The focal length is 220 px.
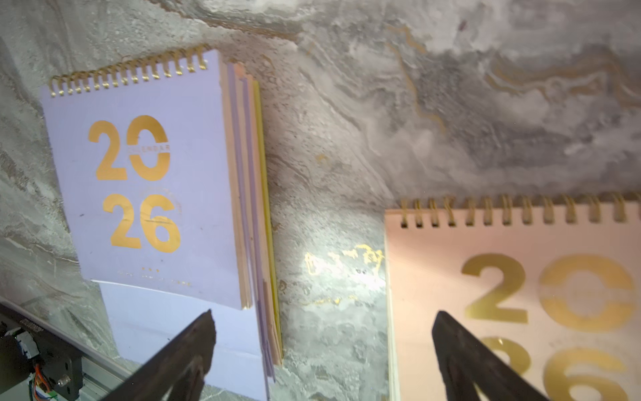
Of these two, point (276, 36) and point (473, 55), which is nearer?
point (473, 55)

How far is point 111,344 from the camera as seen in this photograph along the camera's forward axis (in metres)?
0.269

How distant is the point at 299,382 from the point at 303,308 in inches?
2.56

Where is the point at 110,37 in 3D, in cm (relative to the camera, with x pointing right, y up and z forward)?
(-19.3, 13.5, 20.5)

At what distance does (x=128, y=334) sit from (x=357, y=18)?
0.288 m

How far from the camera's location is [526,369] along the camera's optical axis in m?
0.126

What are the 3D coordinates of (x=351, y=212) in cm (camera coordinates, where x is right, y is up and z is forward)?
(2.2, -1.0, 15.8)

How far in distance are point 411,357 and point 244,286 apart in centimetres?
11.6

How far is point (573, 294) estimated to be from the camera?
0.115m

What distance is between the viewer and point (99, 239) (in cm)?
16.2

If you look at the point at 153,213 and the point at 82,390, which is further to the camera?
the point at 82,390

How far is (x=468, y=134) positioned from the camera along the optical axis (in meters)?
0.131

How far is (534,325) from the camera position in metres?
0.122

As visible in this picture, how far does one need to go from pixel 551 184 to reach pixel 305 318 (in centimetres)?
18.0

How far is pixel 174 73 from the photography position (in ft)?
0.399

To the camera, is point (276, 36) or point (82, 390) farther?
point (82, 390)

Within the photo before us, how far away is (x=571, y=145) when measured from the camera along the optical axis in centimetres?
11.8
